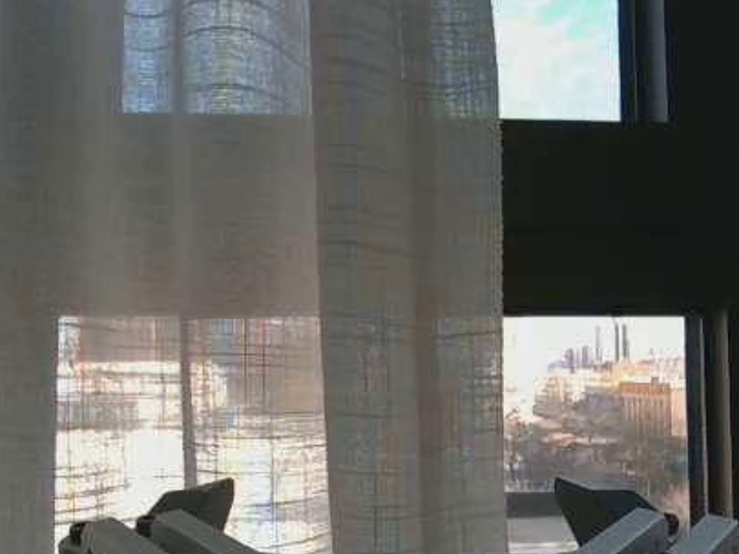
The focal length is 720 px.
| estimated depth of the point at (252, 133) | 39.4 cm |
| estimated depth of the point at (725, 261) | 48.7 cm |
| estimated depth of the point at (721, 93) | 49.8 cm |
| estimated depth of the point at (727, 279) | 48.6 cm |
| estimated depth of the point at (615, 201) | 48.5 cm |
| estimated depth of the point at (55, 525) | 36.9 cm |
